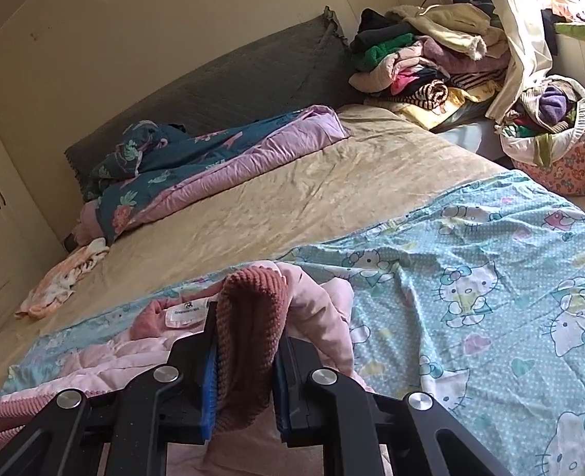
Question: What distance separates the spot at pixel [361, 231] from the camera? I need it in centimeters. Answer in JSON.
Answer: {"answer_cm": 61.6}

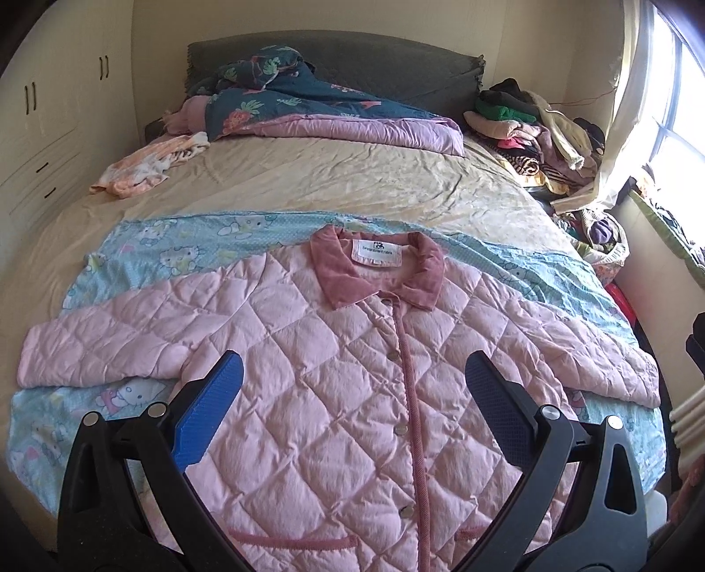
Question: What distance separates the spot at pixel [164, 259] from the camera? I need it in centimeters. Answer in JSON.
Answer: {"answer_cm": 45.2}

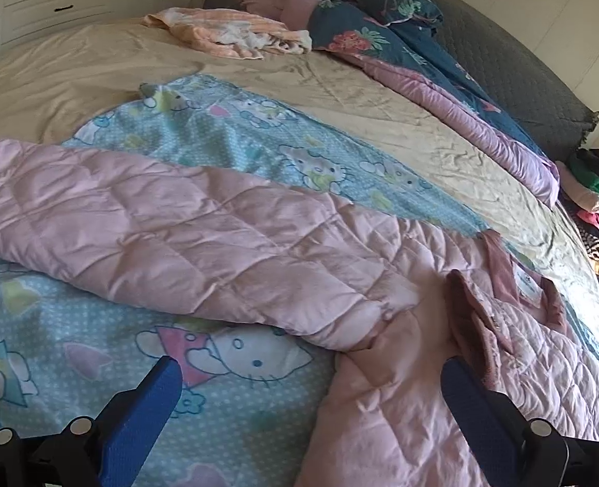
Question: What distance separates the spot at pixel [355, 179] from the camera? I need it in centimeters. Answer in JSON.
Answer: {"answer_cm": 44.2}

